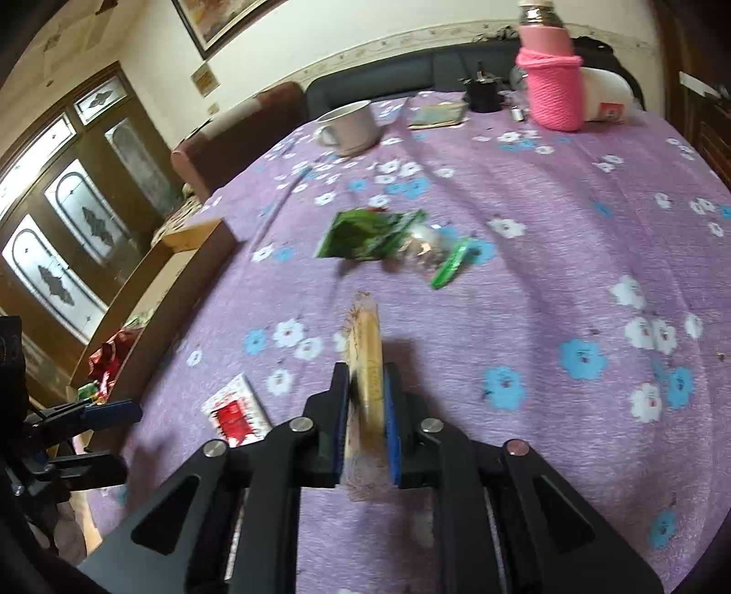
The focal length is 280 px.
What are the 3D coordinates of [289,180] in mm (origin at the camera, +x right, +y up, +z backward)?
(-105, 173, -368)

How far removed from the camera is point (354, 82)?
1.174 meters

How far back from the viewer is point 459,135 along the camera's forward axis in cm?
29.4

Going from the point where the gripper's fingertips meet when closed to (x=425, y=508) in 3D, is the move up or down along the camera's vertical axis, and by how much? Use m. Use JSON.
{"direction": "down", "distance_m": 0.050}

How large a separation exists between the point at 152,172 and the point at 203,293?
3.299 meters

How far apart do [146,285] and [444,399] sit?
1.485ft

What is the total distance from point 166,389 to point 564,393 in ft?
0.928

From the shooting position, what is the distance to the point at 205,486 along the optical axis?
1.93 inches

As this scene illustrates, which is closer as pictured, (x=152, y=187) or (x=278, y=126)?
(x=278, y=126)

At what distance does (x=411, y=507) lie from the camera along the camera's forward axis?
0.310 ft

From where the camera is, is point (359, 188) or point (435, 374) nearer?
point (435, 374)

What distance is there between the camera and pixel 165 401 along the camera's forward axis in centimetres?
18.5

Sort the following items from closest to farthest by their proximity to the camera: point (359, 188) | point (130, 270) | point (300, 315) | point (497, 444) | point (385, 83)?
point (497, 444) < point (300, 315) < point (359, 188) < point (385, 83) < point (130, 270)

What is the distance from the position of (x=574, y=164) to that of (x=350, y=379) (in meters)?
0.275

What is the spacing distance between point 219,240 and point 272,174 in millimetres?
207

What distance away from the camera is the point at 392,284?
180mm

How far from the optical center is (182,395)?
18.3cm

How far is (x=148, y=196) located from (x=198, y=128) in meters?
1.994

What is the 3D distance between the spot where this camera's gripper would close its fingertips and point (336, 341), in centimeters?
4.3

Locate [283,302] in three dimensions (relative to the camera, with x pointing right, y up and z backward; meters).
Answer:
(-0.061, -0.001, -0.208)

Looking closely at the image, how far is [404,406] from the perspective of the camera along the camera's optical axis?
0.285ft

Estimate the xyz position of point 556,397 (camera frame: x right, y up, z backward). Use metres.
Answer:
(0.087, -0.043, -0.099)

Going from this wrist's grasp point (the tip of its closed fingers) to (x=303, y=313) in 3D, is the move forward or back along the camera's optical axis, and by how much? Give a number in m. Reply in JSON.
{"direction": "forward", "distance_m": 0.063}

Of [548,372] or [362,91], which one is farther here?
[362,91]

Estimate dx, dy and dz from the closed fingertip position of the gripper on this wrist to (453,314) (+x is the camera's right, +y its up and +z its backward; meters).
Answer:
(0.049, 0.030, -0.020)

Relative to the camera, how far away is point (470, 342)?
0.135m

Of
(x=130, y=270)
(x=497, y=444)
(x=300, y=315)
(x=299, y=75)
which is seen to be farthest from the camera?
(x=130, y=270)
